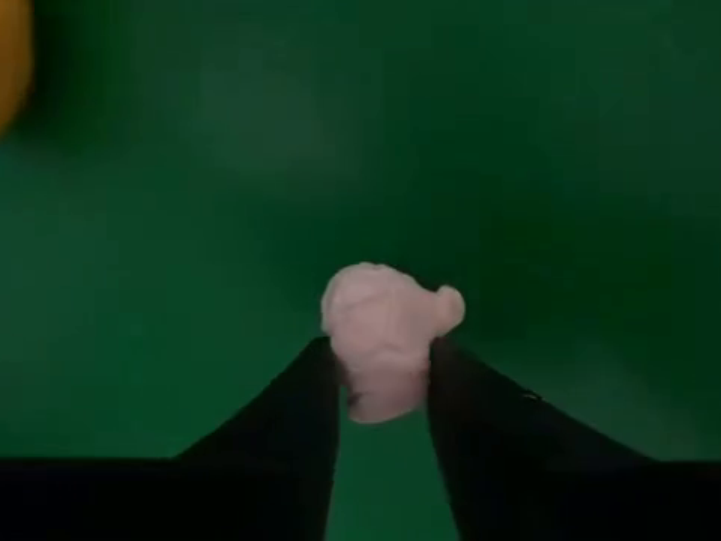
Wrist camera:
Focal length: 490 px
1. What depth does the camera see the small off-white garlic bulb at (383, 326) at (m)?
0.106
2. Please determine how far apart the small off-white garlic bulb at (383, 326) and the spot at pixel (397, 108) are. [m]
0.049
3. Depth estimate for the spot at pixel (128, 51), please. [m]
0.120
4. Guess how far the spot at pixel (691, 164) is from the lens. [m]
0.103
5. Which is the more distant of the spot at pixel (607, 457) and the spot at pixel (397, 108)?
spot at pixel (397, 108)
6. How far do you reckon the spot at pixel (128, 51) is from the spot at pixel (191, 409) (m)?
0.100
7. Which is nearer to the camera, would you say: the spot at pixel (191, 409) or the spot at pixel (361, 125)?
spot at pixel (361, 125)
